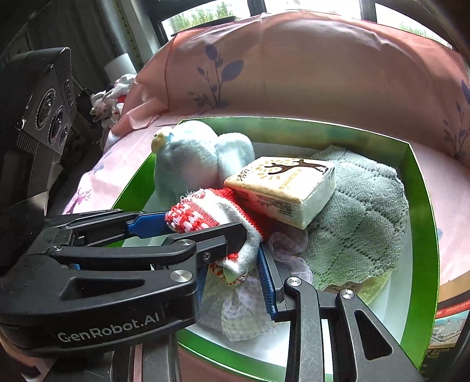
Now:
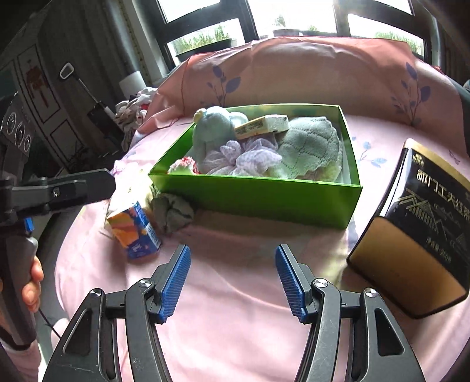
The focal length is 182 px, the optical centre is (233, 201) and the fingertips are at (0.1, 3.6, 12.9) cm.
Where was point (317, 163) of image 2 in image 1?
[368, 271]
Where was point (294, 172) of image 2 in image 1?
[326, 280]
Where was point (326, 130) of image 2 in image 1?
[395, 202]
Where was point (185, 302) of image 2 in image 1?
out of view
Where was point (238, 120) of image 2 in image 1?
[233, 150]
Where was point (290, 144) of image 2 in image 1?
[332, 231]
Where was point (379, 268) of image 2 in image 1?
out of view
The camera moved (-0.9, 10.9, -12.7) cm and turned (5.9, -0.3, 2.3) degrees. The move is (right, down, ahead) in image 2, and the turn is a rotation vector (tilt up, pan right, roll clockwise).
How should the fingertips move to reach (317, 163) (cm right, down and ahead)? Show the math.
Match in image 1: (368, 271)
Lens distortion: too large to triangulate
Depth by eye ≈ 22.2 cm
Right of the camera ≈ 11.2 cm
Down from the camera ≈ -5.1 cm
From the fingertips = (right, down, depth) − fingertips = (11.2, -5.1, 22.2) − (0.1, 3.6, 12.9) = (11.1, -8.7, 9.3) cm
Between the fingers? no
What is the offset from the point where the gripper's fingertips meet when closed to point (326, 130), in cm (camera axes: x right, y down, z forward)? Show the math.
Match in image 1: (395, 202)
Lens distortion: too large to triangulate
Depth by eye ≈ 22.3 cm
Right of the camera ≈ 13.3 cm
Down from the camera ≈ -10.3 cm
From the fingertips = (right, down, depth) − fingertips = (13.3, -10.3, 22.3) − (0.1, 3.6, 12.9) = (13.2, -13.9, 9.4) cm
Between the fingers? no
